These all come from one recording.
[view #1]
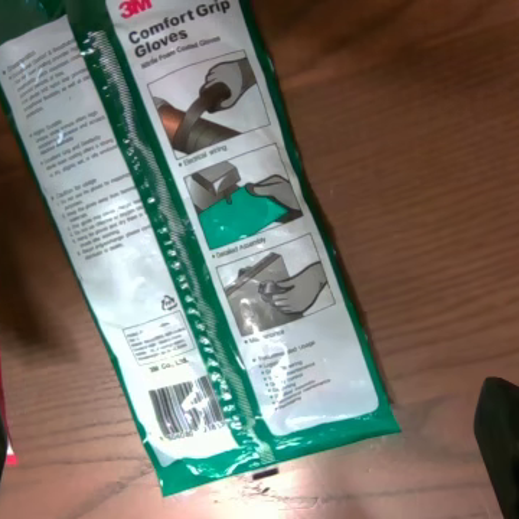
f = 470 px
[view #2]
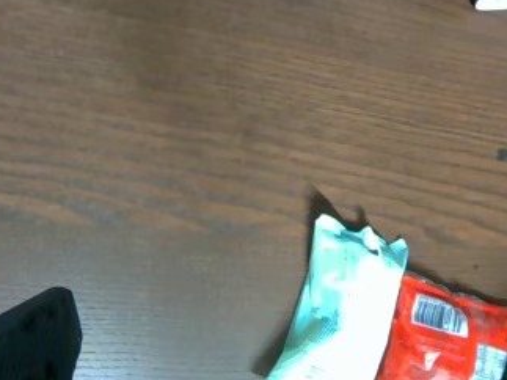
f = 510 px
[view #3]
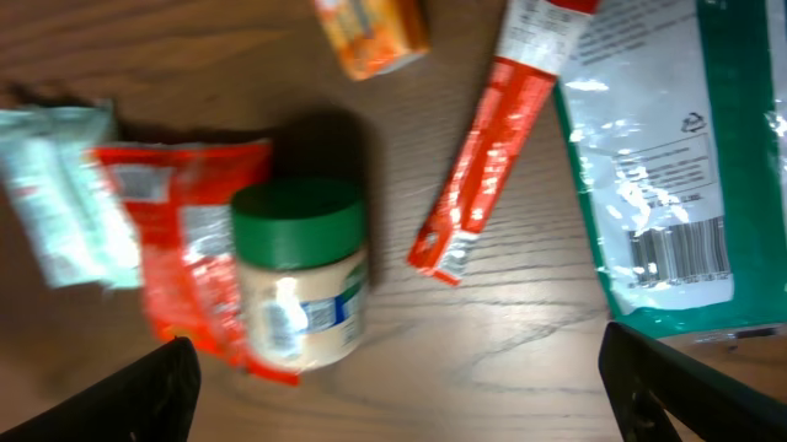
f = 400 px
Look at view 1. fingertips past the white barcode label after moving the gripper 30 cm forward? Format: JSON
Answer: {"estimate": true}
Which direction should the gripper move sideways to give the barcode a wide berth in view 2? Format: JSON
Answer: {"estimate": "left"}
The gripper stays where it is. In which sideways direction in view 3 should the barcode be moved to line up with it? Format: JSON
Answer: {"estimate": "left"}
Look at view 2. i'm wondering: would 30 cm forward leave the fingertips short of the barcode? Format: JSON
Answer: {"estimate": false}
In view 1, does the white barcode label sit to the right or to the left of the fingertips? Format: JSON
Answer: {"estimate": "left"}
